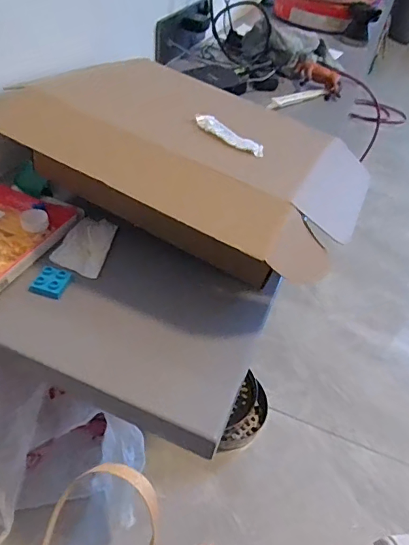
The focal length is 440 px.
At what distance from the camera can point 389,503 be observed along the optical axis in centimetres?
65.5

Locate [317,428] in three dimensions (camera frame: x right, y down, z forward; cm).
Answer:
(18.6, 25.7, 72.7)

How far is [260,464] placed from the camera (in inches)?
26.89

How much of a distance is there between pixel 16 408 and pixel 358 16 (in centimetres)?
123.0

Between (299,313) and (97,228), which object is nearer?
(97,228)

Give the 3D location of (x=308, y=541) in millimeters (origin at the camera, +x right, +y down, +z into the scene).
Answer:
(145, 375, 617)

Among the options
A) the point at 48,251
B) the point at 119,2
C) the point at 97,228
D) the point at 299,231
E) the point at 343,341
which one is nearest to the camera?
the point at 299,231

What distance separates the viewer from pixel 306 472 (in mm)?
680

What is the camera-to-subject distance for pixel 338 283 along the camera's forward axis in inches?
39.02

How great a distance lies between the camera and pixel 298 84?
944 mm

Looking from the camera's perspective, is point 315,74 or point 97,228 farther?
point 315,74

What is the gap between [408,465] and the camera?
0.703 metres

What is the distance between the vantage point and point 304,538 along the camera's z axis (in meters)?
0.619

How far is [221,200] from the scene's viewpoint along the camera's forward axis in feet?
1.460

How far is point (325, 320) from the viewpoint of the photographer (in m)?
0.911

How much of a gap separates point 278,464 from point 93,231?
454 millimetres

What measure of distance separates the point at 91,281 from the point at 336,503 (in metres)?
0.488

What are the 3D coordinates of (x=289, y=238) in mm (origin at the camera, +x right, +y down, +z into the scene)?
(83, -33, 431)

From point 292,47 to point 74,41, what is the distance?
0.508 meters

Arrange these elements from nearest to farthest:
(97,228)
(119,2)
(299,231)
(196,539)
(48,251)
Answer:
(299,231) < (48,251) < (97,228) < (196,539) < (119,2)

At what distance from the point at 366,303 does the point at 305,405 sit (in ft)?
0.995

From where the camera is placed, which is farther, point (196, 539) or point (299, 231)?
point (196, 539)

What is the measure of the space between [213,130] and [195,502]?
50.9cm
